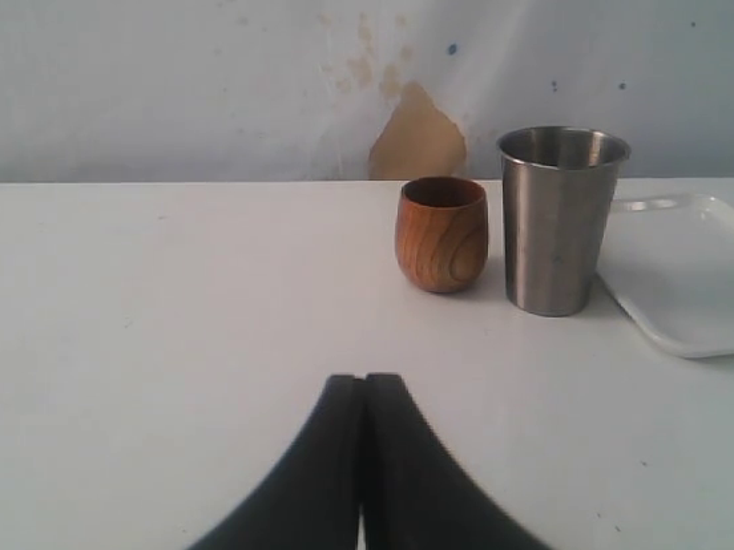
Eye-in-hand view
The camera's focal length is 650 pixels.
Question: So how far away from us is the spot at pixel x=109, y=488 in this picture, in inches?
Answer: Around 13.7 in.

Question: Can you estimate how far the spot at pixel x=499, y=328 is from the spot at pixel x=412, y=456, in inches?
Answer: Close to 15.4 in.

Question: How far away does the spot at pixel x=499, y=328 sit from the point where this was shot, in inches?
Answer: The spot at pixel x=499, y=328 sits about 18.5 in away.

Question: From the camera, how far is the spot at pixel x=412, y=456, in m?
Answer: The camera is 0.088 m from the spot at pixel x=412, y=456.

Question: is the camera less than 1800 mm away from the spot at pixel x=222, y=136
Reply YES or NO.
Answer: YES.

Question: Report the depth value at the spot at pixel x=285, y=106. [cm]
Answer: The spot at pixel x=285, y=106 sits about 71.7 cm away.

